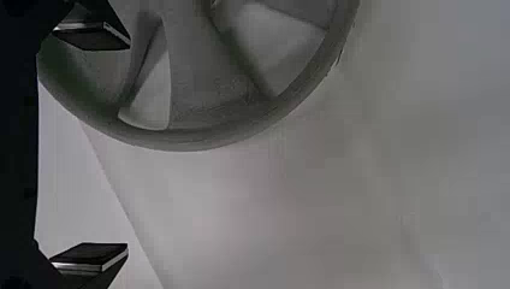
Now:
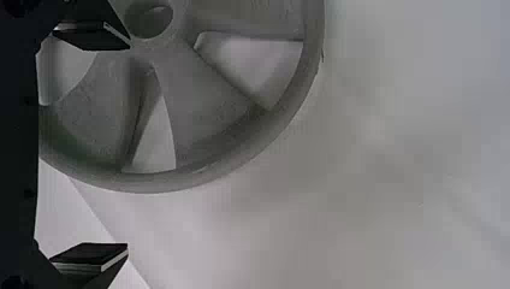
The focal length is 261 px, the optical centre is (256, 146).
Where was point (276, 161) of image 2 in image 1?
[262, 146]
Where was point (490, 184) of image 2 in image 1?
[448, 225]
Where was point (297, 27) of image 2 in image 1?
[326, 11]
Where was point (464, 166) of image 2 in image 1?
[434, 203]
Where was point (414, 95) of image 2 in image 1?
[419, 122]
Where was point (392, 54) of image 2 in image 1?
[416, 71]
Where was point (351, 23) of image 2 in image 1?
[389, 21]
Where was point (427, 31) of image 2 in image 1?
[466, 56]
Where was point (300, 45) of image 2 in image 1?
[323, 32]
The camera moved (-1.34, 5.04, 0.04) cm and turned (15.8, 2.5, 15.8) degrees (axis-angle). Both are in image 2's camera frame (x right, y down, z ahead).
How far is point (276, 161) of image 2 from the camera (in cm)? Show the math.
Match in image 1: (262, 146)
Lens distortion: small
With the camera's turn undone = (262, 146) rotated by (-15.8, -2.5, -15.8) degrees = (261, 219)
Shift in y = 219 − 161 = 58 px
Pixels from centre = 219 − 146 = 73 px
Depth = (focal length × move down − pixels from centre × move ahead) ÷ shift = (261 × 5.04 − 73 × 0.04) ÷ 58 = (1315.44 − 2.92) ÷ 58 = 1312.52 ÷ 58 = 22.6 cm
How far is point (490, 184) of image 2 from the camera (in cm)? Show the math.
Match in image 1: (448, 225)
Lens distortion: small
With the camera's turn undone = (448, 225) rotated by (-15.8, -2.5, -15.8) degrees = (474, 246)
Shift in y = 246 − 184 = 62 px
Pixels from centre = 246 − 146 = 100 px
Depth = (focal length × move down − pixels from centre × move ahead) ÷ shift = (261 × 5.04 − 100 × 0.04) ÷ 62 = (1315.44 − 4) ÷ 62 = 1311.44 ÷ 62 = 21.2 cm
